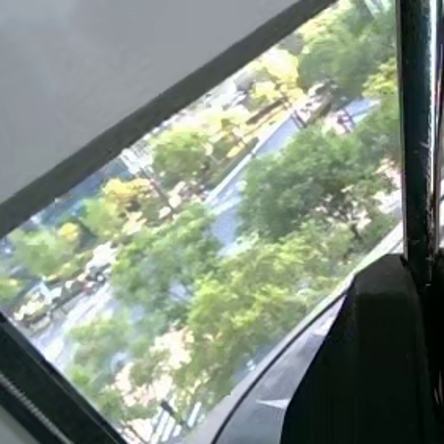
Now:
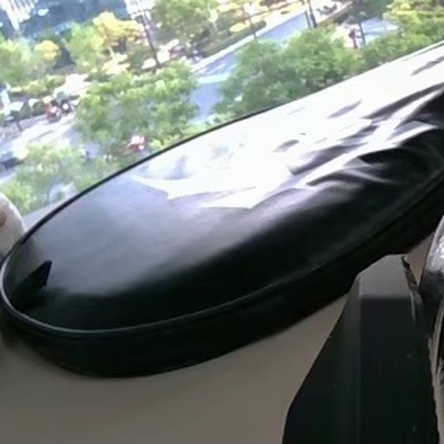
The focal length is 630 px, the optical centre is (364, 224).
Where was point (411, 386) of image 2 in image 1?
on the gripper
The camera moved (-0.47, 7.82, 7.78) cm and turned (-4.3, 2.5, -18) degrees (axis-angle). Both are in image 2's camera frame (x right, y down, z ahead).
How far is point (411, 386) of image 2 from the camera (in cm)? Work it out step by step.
Same point in image 1: it moves with the camera, so can't triangulate
Estimated depth ≈ 6.5 cm
